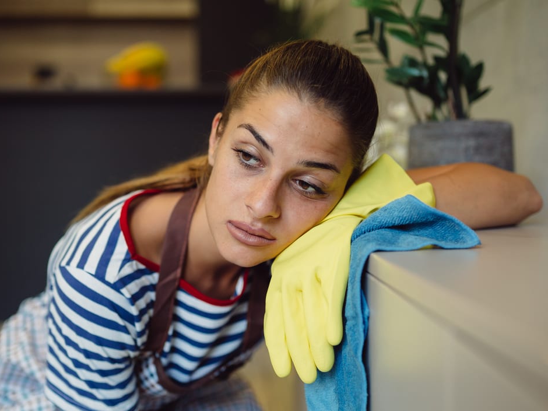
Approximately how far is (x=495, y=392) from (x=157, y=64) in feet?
8.20

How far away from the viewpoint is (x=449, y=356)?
32 centimetres

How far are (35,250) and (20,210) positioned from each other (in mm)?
181

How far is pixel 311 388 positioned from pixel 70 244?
0.42 meters

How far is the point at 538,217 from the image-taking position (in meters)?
0.85

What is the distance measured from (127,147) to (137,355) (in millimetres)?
1557

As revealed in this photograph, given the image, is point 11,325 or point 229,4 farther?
point 229,4

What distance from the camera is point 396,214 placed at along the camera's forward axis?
501mm

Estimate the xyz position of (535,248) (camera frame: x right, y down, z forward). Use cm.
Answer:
(26, 4, 52)

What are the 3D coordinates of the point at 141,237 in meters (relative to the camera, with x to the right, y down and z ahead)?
(-0.20, 0.05, 0.76)

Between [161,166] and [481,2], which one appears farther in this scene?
[161,166]

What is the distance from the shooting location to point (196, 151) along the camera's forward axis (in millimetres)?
2271

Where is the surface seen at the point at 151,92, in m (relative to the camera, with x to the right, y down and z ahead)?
(-0.51, -0.47, 2.14)

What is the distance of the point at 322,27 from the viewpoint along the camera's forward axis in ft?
9.70

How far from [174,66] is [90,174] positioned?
5.11 feet

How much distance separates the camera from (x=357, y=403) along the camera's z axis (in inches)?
19.1

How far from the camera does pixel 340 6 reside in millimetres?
2650

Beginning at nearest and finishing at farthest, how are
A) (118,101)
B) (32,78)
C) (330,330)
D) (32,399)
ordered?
(330,330)
(32,399)
(118,101)
(32,78)

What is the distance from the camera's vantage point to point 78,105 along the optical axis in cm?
216

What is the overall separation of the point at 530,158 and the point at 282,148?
0.72 meters

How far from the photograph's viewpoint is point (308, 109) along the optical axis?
1.97 feet

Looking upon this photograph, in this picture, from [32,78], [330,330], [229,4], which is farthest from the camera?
[32,78]

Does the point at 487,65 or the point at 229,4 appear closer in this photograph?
the point at 487,65
